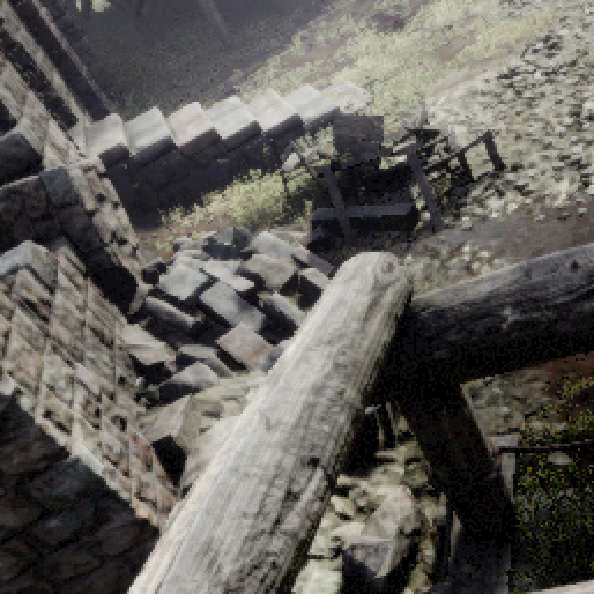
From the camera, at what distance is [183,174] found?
1447cm

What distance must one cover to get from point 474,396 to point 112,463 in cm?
335

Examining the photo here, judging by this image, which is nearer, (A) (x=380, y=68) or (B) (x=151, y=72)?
(A) (x=380, y=68)

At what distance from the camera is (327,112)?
1454cm

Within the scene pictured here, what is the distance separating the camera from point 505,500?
497 centimetres

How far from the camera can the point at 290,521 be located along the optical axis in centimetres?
215

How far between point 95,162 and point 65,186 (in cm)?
108

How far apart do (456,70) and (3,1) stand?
29.7 feet

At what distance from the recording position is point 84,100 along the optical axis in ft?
59.8

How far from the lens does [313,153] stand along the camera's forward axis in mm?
12574

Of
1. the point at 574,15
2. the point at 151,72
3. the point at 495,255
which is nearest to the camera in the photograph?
the point at 495,255

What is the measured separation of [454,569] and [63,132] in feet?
36.2

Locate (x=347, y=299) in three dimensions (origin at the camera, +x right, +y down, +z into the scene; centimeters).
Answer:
(24, 3, 332)

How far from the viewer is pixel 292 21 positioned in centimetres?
2385

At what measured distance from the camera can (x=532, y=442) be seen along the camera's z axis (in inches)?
241

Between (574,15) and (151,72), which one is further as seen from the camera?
(151,72)

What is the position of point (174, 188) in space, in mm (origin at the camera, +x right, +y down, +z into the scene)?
(-2115, -1855, 14533)

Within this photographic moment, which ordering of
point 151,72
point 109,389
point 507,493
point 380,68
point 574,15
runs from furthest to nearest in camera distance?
1. point 151,72
2. point 380,68
3. point 574,15
4. point 109,389
5. point 507,493

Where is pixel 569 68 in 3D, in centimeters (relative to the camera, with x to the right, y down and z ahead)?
(427, -346, 1158)

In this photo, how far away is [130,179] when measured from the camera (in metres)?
14.3

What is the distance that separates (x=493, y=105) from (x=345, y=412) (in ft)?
33.6

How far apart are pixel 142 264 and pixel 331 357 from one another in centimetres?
831

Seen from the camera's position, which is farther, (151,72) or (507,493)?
(151,72)
